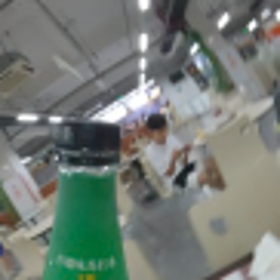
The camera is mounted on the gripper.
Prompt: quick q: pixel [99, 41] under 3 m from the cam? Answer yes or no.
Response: No

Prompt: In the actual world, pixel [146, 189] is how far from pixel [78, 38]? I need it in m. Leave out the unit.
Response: 3.29

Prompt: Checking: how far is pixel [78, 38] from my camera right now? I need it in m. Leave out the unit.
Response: 5.20

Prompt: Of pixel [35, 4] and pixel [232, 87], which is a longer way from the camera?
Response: pixel [232, 87]

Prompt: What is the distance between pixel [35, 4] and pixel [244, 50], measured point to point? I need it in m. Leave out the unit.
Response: 5.10

